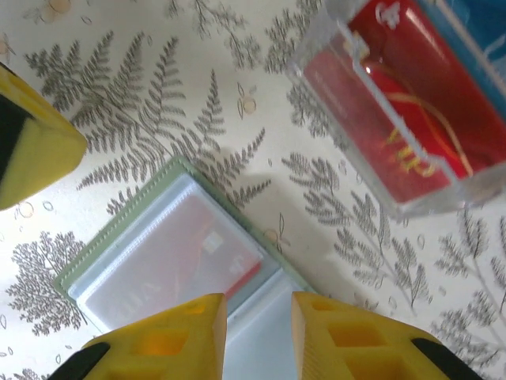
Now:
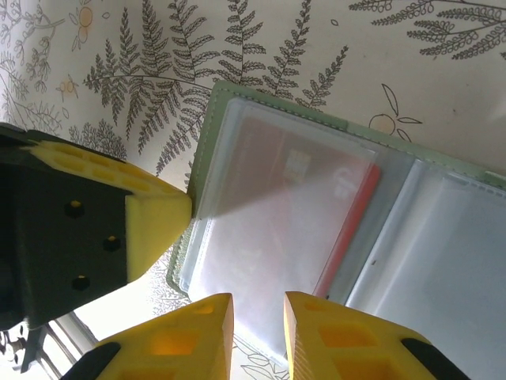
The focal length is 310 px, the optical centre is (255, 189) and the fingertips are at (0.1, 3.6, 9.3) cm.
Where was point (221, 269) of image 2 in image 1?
[120, 291]
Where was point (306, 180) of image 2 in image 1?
[214, 253]
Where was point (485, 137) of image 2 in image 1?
[315, 267]
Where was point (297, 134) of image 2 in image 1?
[221, 223]
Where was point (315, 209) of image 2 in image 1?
[213, 274]
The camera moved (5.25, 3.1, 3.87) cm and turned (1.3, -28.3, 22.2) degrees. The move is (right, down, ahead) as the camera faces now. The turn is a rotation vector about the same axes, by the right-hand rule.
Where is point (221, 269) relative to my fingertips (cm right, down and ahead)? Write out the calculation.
Match in image 1: (120, 291)
Lens distortion: small
Without the rotation = (120, 291) rotated by (-1.3, 28.3, -22.2) degrees = (324, 306)
Disparity in x = 324 − 221 = 103 px
Pixels from centre = 324 − 255 = 69 px
Depth = (focal length × move right − pixels from centre × move ahead) ÷ disparity = (310 × 5.25 − 69 × 3.87) ÷ 103 = (1627.5 − 267.03) ÷ 103 = 1360.47 ÷ 103 = 13.2 cm
Right of the camera = (x − centre x) × depth ÷ focal length = (221 − 255) × 13.2 ÷ 310 = -1.4 cm
Down from the camera = (y − centre y) × depth ÷ focal length = (269 − 189) × 13.2 ÷ 310 = 3.4 cm
Offset = (right, down, depth) − fingertips = (-1.4, 3.4, 13.2) − (0.1, 3.6, 9.3) = (-1.5, -0.2, 3.9) cm
Between the fingers? no
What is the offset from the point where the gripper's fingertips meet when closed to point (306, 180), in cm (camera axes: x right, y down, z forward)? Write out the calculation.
Match in image 1: (214, 253)
Lens distortion: small
Without the rotation = (214, 253) rotated by (-1.3, 28.3, -22.2) degrees = (401, 246)
Disparity in x = 401 − 306 = 95 px
Pixels from centre = 401 − 255 = 146 px
Depth = (focal length × move right − pixels from centre × move ahead) ÷ disparity = (310 × 5.25 − 146 × 3.87) ÷ 95 = (1627.5 − 565.02) ÷ 95 = 1062.48 ÷ 95 = 11.2 cm
Right of the camera = (x − centre x) × depth ÷ focal length = (306 − 255) × 11.2 ÷ 310 = 1.8 cm
Down from the camera = (y − centre y) × depth ÷ focal length = (180 − 189) × 11.2 ÷ 310 = -0.3 cm
Offset = (right, down, depth) − fingertips = (1.8, -0.3, 11.2) − (0.1, 3.6, 9.3) = (1.7, -3.9, 1.9) cm
Between the fingers? no
